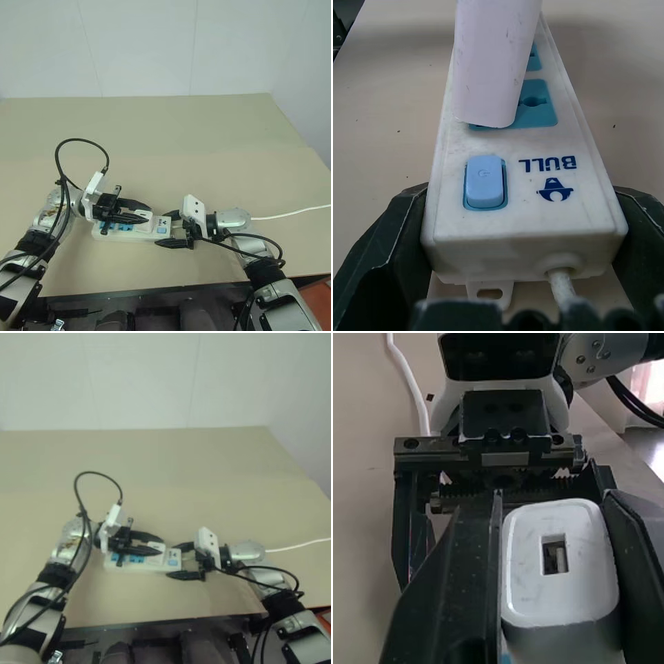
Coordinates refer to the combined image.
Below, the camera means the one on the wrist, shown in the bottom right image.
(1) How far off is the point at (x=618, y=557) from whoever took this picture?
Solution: 3.3 inches.
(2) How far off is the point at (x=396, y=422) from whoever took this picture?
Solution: 13.6 inches.
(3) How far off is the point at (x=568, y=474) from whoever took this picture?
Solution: 7.7 inches.
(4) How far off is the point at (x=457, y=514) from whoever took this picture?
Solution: 3.5 inches.
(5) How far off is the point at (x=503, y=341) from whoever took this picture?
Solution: 5.9 inches.
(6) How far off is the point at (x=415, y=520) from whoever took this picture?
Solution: 7.0 inches.
